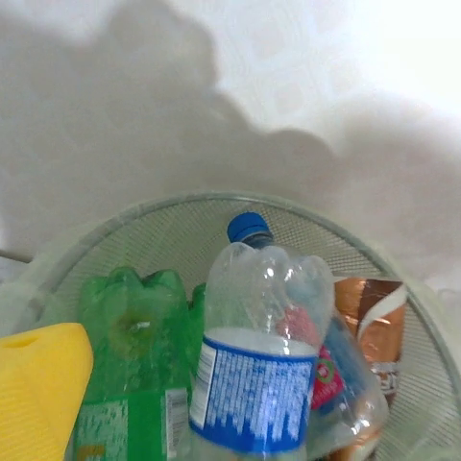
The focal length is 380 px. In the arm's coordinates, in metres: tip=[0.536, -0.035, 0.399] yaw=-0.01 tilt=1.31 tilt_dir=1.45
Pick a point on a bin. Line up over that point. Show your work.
Bin: at (151, 236)
Where the gripper would land: (176, 457)
Offset right in the image ≈ -0.042 m
Offset up in the image ≈ 0.125 m
Image right, in the arm's axes = (cos(yaw), sin(yaw)) = (cos(-0.01), sin(-0.01)) = (1.000, -0.010)
Image up, in the arm's axes = (-sin(yaw), cos(yaw)) = (0.010, 1.000)
Move = offset right × image right + offset up × image up = -0.042 × (1.000, -0.010) + 0.125 × (0.010, 1.000) = (-0.041, 0.125) m
New position = tip + move = (0.536, -0.035) + (-0.041, 0.125) = (0.495, 0.090) m
Length of the move = √((-0.041)² + 0.125²) = 0.132 m
Lined up before moving (within 0.02 m)? 0.132 ≥ 0.02, so no
